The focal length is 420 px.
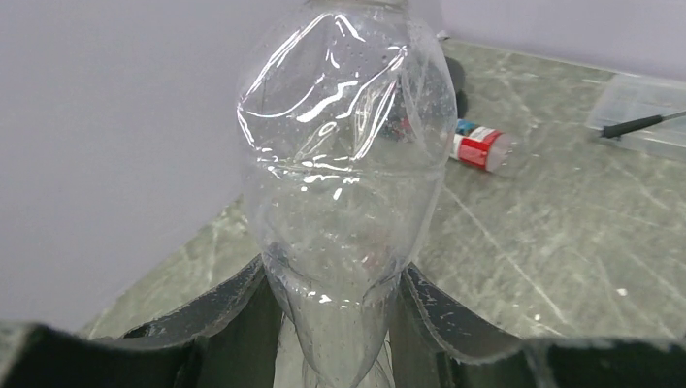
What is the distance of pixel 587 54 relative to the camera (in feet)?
2.763

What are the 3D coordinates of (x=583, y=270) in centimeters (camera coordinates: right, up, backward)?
(31.3, -9.9, -52.8)

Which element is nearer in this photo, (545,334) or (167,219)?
(545,334)

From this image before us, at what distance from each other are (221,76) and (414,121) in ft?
2.333

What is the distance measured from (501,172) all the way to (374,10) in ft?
2.117

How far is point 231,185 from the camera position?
0.828 metres

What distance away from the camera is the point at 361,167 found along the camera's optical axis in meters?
0.086

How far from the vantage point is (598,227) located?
56.4 centimetres

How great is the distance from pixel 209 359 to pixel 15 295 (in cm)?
76.0

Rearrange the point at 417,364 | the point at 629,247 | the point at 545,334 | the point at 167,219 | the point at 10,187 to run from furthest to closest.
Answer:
the point at 167,219 > the point at 10,187 > the point at 629,247 > the point at 545,334 > the point at 417,364

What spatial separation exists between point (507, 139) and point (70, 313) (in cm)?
77.9

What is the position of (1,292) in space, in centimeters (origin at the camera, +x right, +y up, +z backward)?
(-50.8, -14.7, -62.9)

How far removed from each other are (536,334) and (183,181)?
61.4 centimetres

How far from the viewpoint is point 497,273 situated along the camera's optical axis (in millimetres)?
562

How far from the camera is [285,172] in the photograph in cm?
8.9

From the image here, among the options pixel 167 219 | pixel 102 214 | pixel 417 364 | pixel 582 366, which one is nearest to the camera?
pixel 582 366

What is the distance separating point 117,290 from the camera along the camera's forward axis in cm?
74.7

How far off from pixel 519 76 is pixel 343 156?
0.868 metres

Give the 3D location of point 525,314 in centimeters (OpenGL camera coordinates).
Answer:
(22.9, -15.1, -51.2)

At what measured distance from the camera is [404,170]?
8.8 cm

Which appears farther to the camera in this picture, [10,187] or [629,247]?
[10,187]

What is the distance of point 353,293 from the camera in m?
0.092

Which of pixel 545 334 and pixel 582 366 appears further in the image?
pixel 545 334
